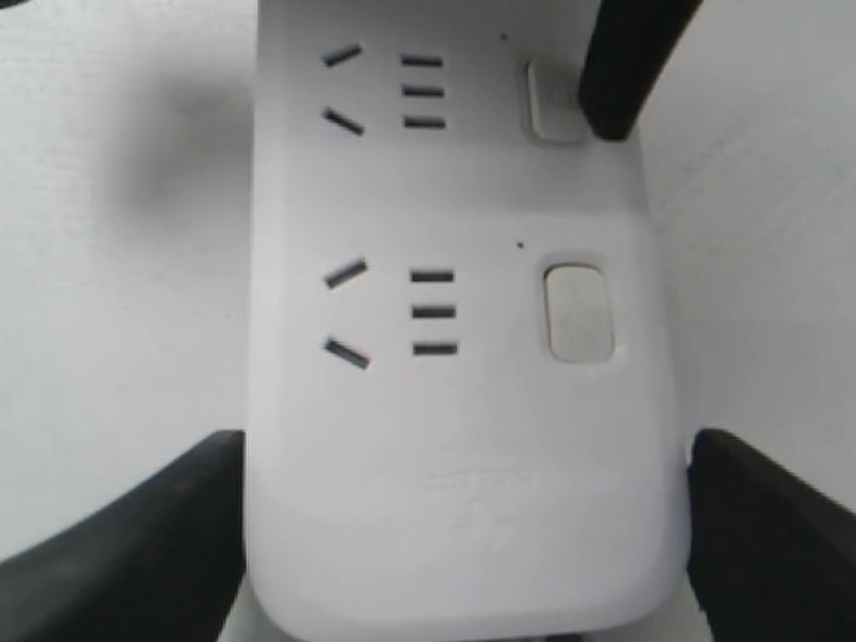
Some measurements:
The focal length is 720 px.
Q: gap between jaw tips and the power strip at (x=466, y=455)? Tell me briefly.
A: Measured from the fingertips, the power strip at (x=466, y=455) is 0.012 meters away.
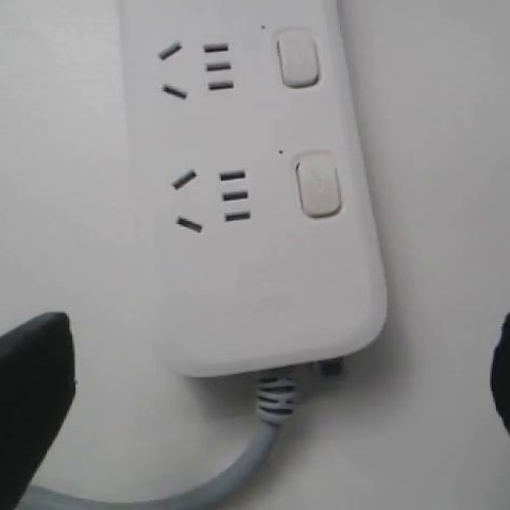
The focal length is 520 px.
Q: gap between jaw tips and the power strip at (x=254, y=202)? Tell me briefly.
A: Measured from the fingertips, the power strip at (x=254, y=202) is 0.056 meters away.
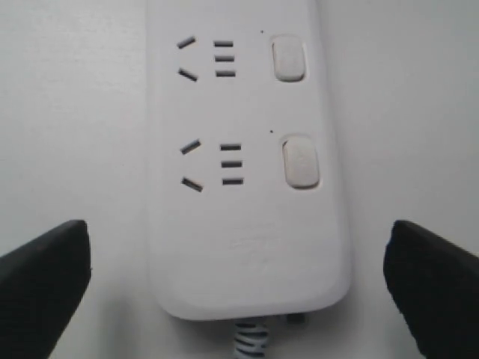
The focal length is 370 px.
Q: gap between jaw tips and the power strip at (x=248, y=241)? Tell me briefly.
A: Measured from the fingertips, the power strip at (x=248, y=241) is 0.007 meters away.
